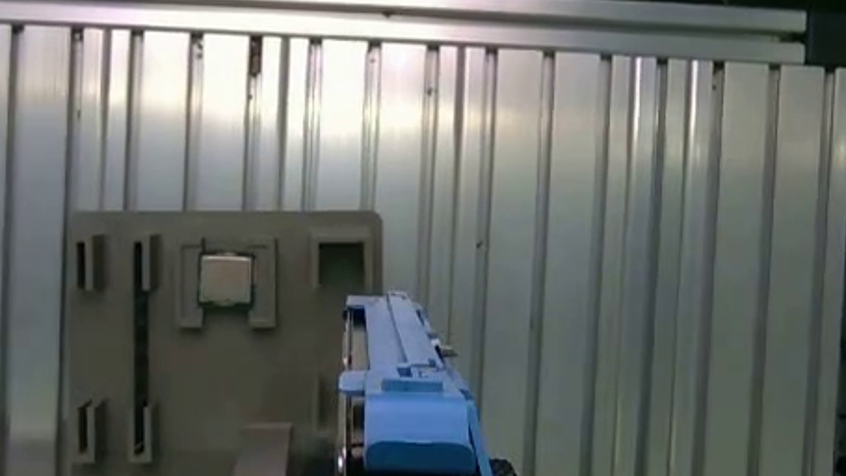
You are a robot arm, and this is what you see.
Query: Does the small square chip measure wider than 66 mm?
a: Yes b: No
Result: b: No
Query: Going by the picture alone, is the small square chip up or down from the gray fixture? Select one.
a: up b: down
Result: a: up
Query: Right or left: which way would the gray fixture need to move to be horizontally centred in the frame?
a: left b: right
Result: b: right
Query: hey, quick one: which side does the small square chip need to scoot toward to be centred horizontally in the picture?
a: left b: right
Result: b: right
